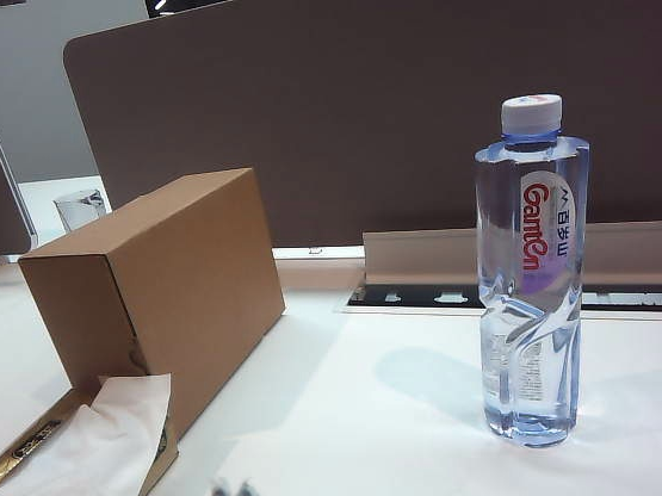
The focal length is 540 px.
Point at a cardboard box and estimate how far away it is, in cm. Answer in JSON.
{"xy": [155, 281], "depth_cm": 42.2}
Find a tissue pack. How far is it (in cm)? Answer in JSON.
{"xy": [55, 489], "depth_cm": 34.7}
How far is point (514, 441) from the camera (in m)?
0.389
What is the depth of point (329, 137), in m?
0.670
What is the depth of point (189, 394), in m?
0.463
